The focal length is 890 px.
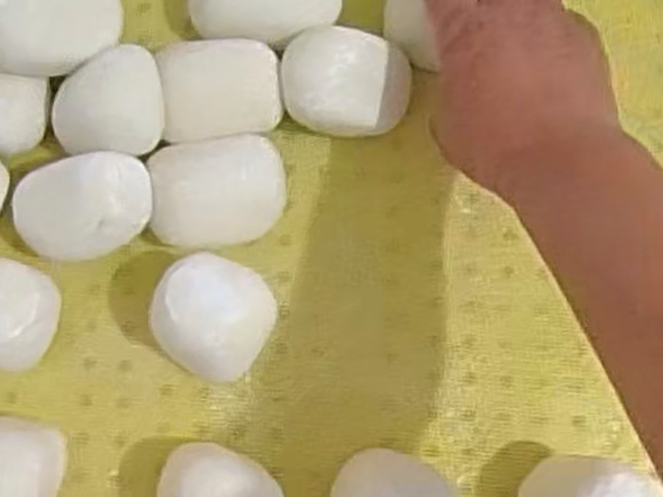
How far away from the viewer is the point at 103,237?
430 millimetres

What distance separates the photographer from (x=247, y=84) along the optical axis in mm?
455

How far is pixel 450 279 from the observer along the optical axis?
1.655ft

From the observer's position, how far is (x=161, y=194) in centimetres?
45.2

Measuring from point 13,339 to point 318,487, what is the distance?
178 mm

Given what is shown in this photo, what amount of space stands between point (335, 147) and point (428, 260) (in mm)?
80

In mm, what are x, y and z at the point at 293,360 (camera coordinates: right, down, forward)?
(-22, 60, 480)

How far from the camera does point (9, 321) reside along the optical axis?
0.407 m

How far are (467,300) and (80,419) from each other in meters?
0.220

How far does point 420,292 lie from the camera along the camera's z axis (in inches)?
19.66

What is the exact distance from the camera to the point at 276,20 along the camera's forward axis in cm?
47.8

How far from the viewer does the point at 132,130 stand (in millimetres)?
435

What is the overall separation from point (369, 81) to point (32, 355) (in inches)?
8.65

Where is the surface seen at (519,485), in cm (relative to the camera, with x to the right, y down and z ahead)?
(9.8, 12.7, 49.6)

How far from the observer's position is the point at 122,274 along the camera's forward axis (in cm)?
47.3

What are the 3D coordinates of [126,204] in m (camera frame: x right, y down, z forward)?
(-0.101, -0.022, 0.430)
